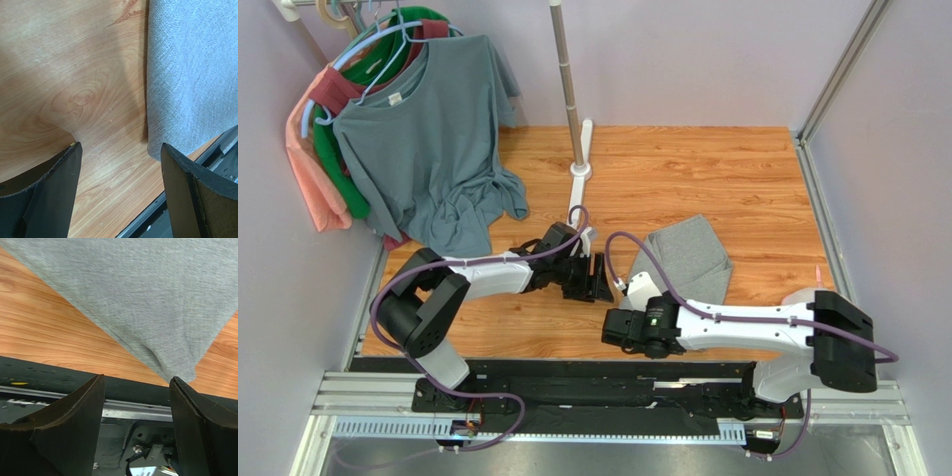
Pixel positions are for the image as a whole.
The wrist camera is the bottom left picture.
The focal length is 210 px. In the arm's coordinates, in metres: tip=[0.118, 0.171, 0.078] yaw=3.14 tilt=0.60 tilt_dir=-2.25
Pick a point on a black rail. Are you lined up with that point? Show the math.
Black rail: at (3, 369)
Spot straight below the gripper: (109, 346)
Offset right in the image ~ -0.093 m
Offset up in the image ~ -0.006 m
Image right, in the arm's axes = (cos(yaw), sin(yaw)) = (cos(3.14), sin(3.14)) = (-1.000, 0.002)
Image up, in the arm's axes = (-sin(yaw), cos(yaw)) = (-0.002, -1.000)
Move = offset right * image right + offset up * image up = -0.093 * (-1.000, 0.002) + (-0.006) * (-0.002, -1.000) = (0.093, 0.006) m
Target = tip + move = (0.118, 0.171) + (0.093, 0.006) = (0.211, 0.177) m
Distance to move = sqrt(0.093**2 + 0.006**2) = 0.093 m
Lined up (within 0.02 m)? 0.093 >= 0.02, so no
